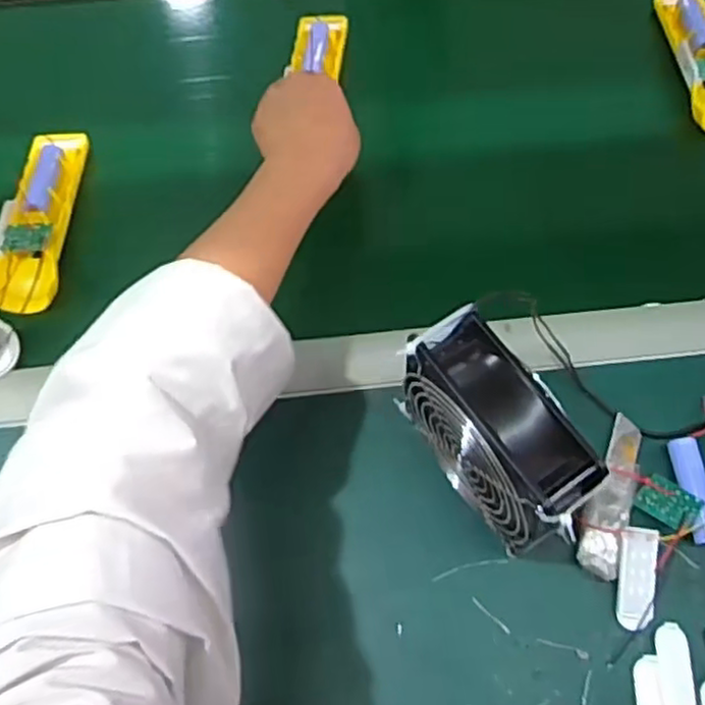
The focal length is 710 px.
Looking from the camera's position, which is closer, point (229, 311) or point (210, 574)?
point (210, 574)

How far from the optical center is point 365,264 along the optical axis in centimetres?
61.9

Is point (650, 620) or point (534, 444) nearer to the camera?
point (534, 444)

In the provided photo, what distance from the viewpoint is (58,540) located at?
0.279m

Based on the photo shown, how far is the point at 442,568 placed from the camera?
44.1 centimetres

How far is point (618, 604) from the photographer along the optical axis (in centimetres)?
42.2

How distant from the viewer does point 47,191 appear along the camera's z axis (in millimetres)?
565

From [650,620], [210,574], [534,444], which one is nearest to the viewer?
[210,574]

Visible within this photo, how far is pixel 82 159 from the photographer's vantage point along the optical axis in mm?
602

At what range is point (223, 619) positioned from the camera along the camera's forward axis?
32.0cm

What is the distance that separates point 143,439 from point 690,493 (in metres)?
0.331

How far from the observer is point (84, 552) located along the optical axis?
27.2 cm

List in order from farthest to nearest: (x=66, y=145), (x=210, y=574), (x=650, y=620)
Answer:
(x=66, y=145)
(x=650, y=620)
(x=210, y=574)

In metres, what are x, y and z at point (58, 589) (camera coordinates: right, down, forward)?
(-0.104, 0.084, 0.262)

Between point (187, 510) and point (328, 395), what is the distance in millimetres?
184

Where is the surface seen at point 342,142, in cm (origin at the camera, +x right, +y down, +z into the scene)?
(-0.7, -14.8, 49.9)

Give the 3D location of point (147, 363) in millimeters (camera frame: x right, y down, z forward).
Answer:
(-95, 5, 337)

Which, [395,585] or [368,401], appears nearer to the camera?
[395,585]

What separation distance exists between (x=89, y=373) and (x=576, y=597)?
30.4 cm

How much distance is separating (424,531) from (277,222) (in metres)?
0.214

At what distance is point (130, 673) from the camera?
0.249 m

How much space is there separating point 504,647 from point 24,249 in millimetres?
437
